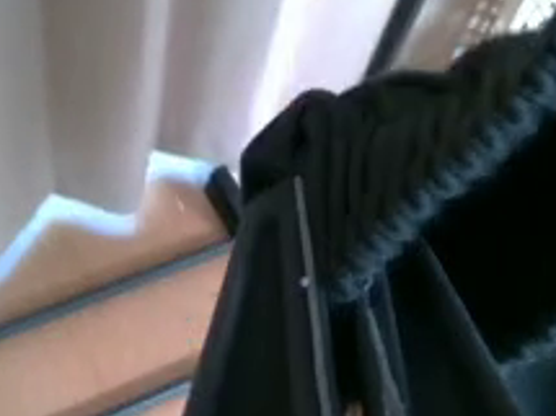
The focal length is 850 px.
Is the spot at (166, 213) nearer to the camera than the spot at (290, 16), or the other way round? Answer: The spot at (290, 16)
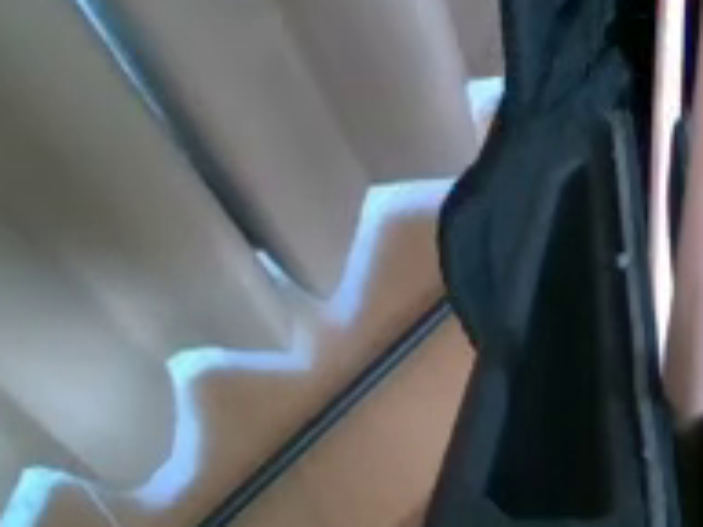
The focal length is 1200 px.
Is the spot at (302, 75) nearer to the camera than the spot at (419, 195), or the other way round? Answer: The spot at (302, 75)
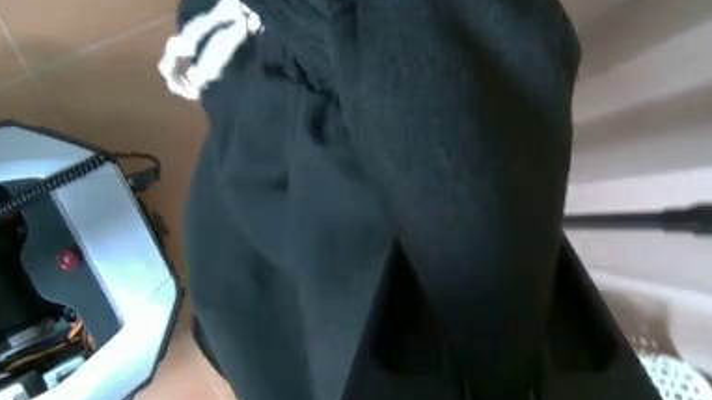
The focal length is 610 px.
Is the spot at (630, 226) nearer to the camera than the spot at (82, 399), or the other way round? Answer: The spot at (630, 226)
